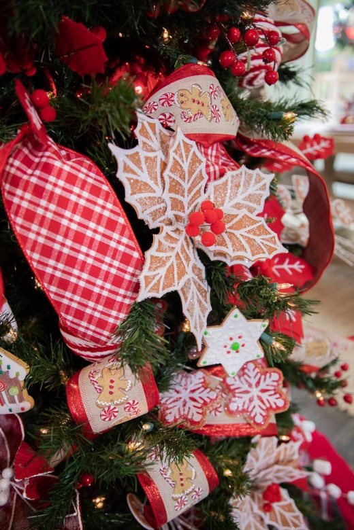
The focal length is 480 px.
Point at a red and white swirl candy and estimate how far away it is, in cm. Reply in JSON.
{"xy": [256, 55], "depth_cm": 63.9}
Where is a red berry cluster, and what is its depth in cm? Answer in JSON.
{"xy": [250, 43], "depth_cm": 55.7}
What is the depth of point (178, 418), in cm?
64.2
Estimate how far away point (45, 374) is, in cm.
57.9
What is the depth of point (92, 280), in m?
0.494
